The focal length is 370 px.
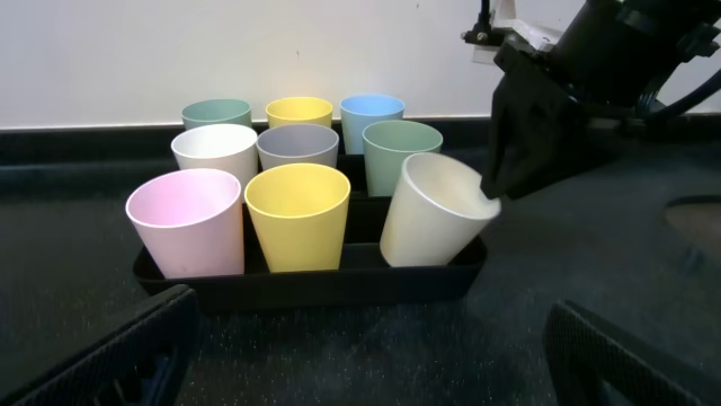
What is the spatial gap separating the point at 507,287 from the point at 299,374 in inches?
7.13

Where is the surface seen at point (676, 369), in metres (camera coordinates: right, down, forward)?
(0.051, 0.026, 0.057)

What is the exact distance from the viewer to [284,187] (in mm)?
290

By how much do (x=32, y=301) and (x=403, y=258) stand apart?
11.61 inches

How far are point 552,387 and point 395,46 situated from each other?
1.236 ft

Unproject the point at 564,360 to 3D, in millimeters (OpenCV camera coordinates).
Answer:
(47, 35, 81)

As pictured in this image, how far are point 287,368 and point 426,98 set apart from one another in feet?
1.211

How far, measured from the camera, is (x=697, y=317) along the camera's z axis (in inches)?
11.03

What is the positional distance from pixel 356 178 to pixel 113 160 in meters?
0.335

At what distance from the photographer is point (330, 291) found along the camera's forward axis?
0.269m

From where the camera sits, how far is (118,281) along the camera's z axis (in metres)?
0.307

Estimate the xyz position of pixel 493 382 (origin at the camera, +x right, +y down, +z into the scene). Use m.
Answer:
(0.091, 0.115, 0.233)

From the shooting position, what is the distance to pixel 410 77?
0.460 meters

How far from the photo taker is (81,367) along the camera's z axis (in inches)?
2.72

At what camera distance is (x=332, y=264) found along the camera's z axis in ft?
0.905

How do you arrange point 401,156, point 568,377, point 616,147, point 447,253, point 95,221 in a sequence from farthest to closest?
point 95,221 → point 401,156 → point 447,253 → point 616,147 → point 568,377

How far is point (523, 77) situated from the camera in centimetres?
20.2

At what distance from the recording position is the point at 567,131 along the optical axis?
7.19 inches

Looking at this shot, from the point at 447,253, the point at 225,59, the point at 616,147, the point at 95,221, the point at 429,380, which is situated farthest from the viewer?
the point at 225,59

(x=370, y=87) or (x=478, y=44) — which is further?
(x=370, y=87)

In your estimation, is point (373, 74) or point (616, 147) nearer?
point (616, 147)

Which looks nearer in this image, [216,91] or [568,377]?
[568,377]

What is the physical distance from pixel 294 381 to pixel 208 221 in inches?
4.59
